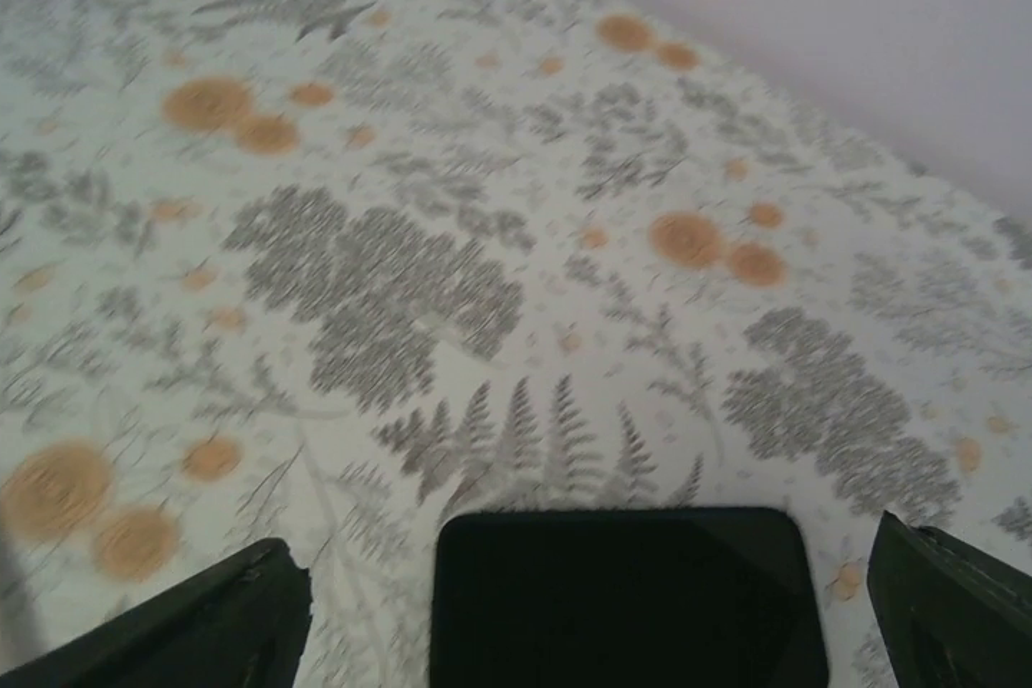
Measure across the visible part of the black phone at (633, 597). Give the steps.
Actual span ≈ 14.9 cm
Edge pixels: (435, 597), (814, 597)
Apparent span = 814 - 435 = 379 px
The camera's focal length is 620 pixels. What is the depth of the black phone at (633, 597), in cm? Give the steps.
Depth = focal length * actual span / apparent span = 620 * 14.9 / 379 = 24.4 cm
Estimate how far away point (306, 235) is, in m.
0.31
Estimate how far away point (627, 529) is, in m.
0.25
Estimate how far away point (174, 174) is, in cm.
31.8
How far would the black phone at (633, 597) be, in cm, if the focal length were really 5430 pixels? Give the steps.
Depth = focal length * actual span / apparent span = 5430 * 14.9 / 379 = 213.5 cm
